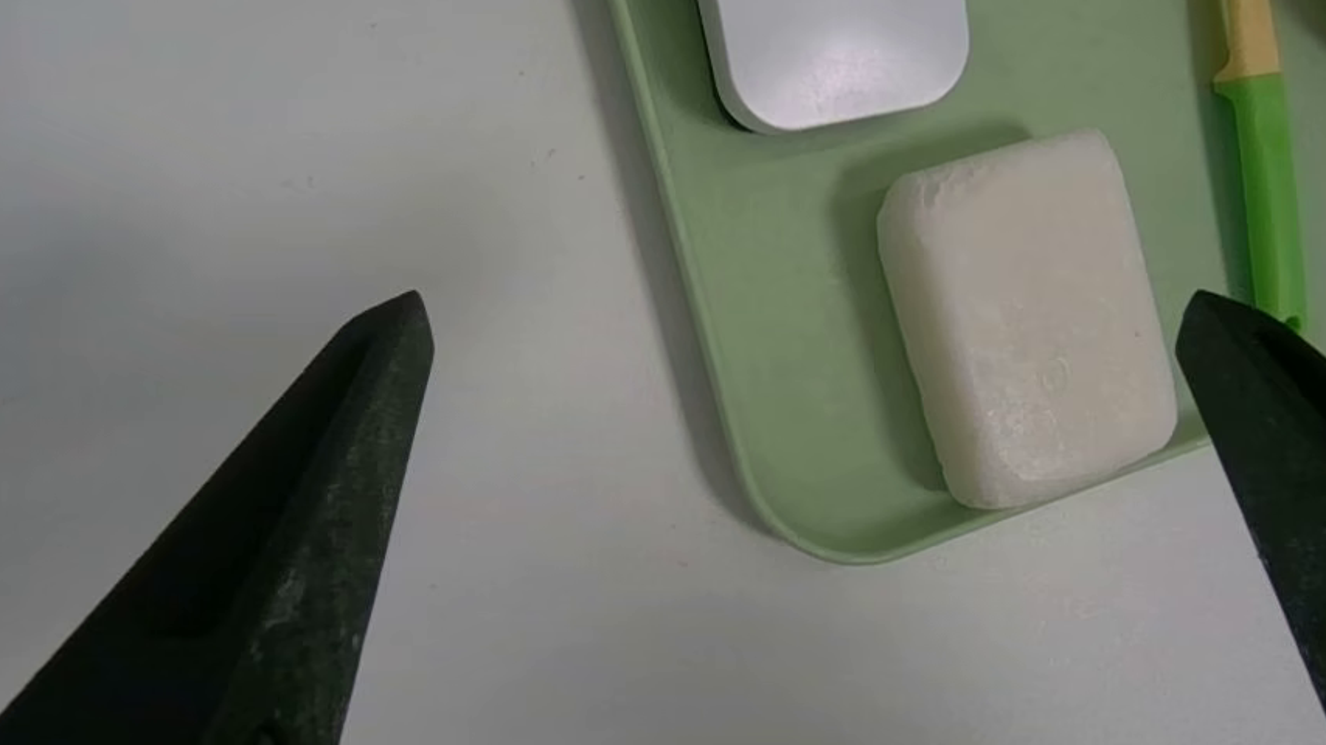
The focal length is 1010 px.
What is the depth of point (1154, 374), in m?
0.250
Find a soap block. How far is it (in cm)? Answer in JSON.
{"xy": [1005, 225], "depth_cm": 23.9}
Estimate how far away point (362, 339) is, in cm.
10.9
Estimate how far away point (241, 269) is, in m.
0.226
